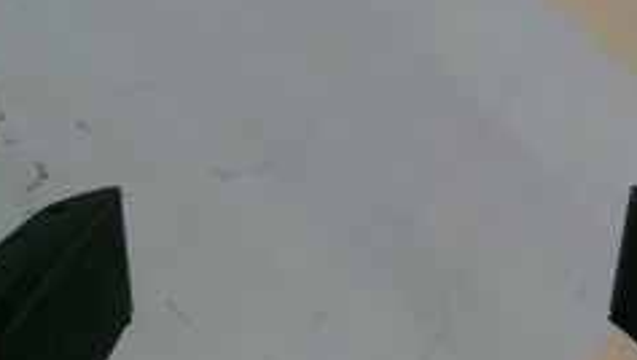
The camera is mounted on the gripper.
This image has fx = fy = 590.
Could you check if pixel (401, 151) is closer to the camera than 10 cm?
no
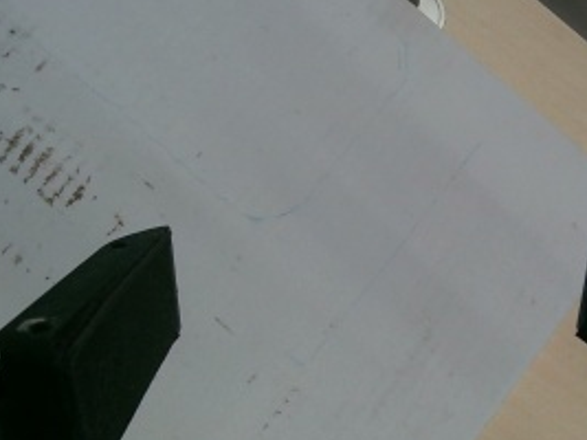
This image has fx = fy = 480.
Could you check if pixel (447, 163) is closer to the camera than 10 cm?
no
